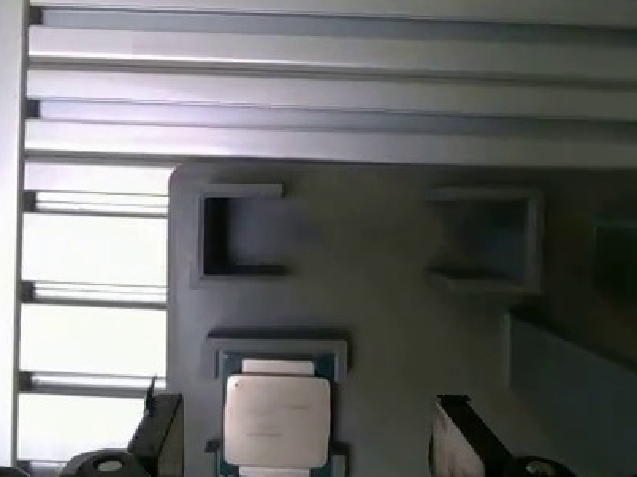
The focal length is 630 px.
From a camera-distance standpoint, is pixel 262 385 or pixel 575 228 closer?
pixel 262 385

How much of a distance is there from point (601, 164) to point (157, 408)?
0.220m

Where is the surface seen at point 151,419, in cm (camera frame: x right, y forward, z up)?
(-3.5, 12.9, -3.8)

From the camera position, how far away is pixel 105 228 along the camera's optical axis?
26.3 centimetres

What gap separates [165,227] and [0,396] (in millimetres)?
105

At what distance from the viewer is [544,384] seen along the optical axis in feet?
0.783

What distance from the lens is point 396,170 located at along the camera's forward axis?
0.874 ft

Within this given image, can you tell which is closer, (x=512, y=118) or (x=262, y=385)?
(x=262, y=385)

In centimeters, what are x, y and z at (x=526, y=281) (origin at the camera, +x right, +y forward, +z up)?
(7.4, 23.2, -1.5)

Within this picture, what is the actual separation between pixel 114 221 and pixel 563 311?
0.194 metres

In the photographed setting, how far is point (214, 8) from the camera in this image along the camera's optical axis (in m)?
0.261

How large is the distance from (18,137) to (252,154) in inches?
4.00

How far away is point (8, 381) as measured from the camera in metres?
0.264

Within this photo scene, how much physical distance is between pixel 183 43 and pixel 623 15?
18.7 centimetres

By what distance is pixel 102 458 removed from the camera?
0.105 metres

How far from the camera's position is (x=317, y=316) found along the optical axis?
10.45 inches

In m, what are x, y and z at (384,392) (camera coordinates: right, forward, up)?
(0.027, 0.270, -0.065)

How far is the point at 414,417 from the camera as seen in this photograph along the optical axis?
10.71 inches

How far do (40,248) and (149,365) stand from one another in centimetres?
7.0

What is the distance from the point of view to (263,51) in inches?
10.38
